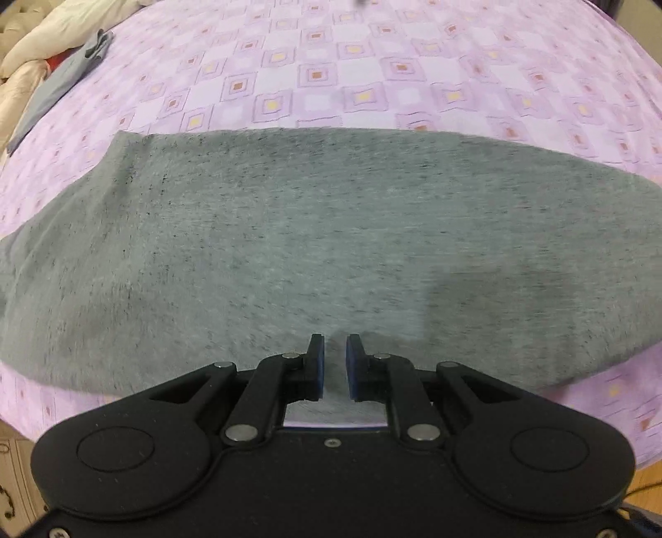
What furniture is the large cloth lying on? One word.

Bed

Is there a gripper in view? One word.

Yes

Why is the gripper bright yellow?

It isn't; it's black.

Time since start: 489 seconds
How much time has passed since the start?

489 seconds

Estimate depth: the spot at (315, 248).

6.6 inches

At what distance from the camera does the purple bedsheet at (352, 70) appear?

8.6 inches

